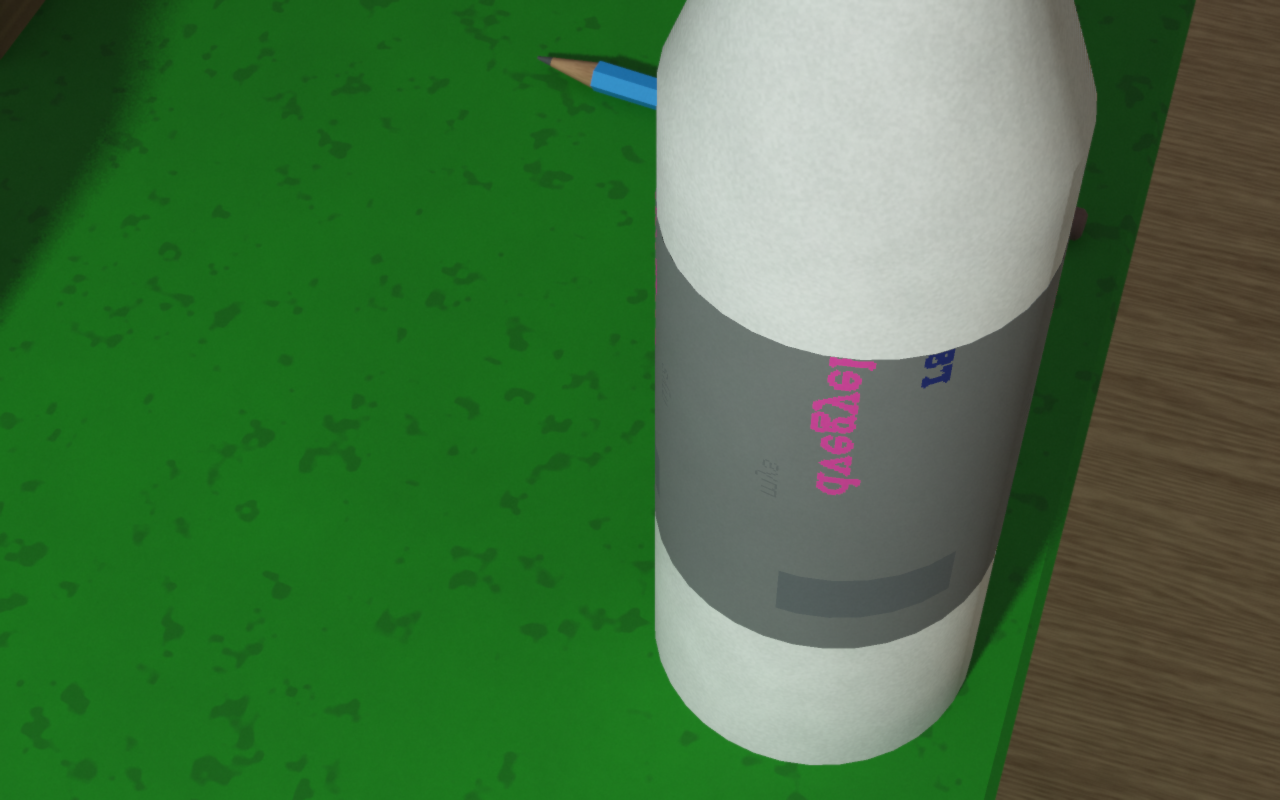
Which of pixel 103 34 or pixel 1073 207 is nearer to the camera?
pixel 1073 207

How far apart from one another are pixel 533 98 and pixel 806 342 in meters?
0.212

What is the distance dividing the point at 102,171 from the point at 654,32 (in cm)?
13.2

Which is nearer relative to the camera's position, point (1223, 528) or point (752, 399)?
point (752, 399)

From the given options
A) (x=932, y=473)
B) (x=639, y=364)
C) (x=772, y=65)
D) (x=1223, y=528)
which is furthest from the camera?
(x=1223, y=528)

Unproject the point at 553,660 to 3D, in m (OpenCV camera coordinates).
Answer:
(-0.016, 0.049, 0.389)

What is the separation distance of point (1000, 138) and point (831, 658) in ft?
0.374

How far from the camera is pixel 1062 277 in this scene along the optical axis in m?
0.447

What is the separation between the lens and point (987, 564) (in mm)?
351

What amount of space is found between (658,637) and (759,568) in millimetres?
60

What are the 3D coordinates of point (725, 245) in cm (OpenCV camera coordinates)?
(1.1, -2.1, 27.9)

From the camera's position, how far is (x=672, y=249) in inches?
11.62

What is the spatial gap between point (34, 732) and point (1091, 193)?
25.0cm

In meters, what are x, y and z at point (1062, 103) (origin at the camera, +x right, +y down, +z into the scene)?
(0.054, -0.038, 0.269)

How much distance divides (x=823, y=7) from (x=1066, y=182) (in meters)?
0.045

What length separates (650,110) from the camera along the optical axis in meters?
0.479

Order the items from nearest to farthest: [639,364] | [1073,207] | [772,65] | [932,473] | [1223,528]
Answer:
[772,65] < [1073,207] < [932,473] < [639,364] < [1223,528]

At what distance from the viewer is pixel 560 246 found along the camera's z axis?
45.3 centimetres

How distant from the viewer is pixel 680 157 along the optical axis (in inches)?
10.94

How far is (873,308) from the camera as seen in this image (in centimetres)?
27.7

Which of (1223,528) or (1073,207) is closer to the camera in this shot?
(1073,207)

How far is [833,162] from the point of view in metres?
0.262

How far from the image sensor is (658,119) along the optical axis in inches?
11.24
